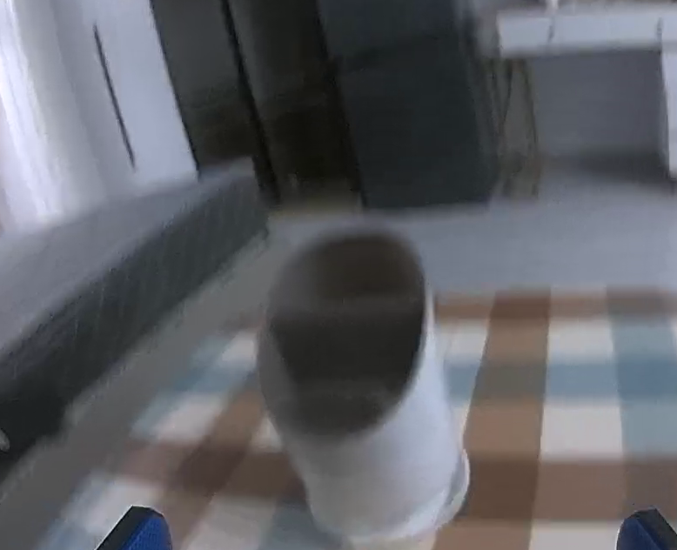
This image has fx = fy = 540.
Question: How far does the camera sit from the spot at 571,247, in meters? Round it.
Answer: about 1.51 m

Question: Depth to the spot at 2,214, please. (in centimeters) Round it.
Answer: about 371 cm

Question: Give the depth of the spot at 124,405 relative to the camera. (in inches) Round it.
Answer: about 35 in

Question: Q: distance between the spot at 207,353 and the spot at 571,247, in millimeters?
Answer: about 1231 mm

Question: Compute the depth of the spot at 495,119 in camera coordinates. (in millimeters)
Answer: about 2192 mm

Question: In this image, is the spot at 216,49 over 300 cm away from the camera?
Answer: nope

